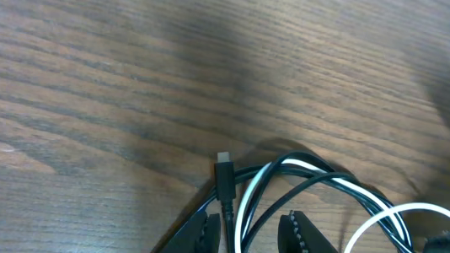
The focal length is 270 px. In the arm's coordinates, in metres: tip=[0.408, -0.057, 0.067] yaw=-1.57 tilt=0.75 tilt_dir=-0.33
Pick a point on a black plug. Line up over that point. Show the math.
Black plug: pixel (225, 176)
Going straight down, the gripper lands at: (212, 214)
Offset right in the image ≈ 0.006 m
Offset up in the image ≈ 0.023 m
Image right, in the arm's axes = (cos(yaw), sin(yaw)) = (cos(-1.57), sin(-1.57)) = (0.001, -1.000)
Image up, in the arm's axes = (-sin(yaw), cos(yaw)) = (1.000, 0.001)
Move = offset right × image right + offset up × image up = 0.006 × (0.001, -1.000) + 0.023 × (1.000, 0.001) = (0.023, -0.006) m
Target = tip + move = (0.408, -0.057) + (0.023, -0.006) = (0.431, -0.063) m
Distance to move = √(0.023² + (-0.006)²) = 0.024 m
Already lined up (within 0.02 m)? 0.024 ≥ 0.02, so no
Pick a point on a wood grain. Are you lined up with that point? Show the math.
Wood grain: pixel (148, 73)
Going straight down, the gripper lands at: (212, 214)
Offset right in the image ≈ -0.044 m
Offset up in the image ≈ 0.086 m
Image right, in the arm's axes = (cos(yaw), sin(yaw)) = (cos(-1.57), sin(-1.57)) = (0.001, -1.000)
Image up, in the arm's axes = (-sin(yaw), cos(yaw)) = (1.000, 0.001)
Move = offset right × image right + offset up × image up = -0.044 × (0.001, -1.000) + 0.086 × (1.000, 0.001) = (0.086, 0.044) m
Target = tip + move = (0.408, -0.057) + (0.086, 0.044) = (0.494, -0.013) m
Distance to move = √(0.086² + 0.044²) = 0.097 m
Lined up (within 0.02 m)? 0.097 ≥ 0.02, so no
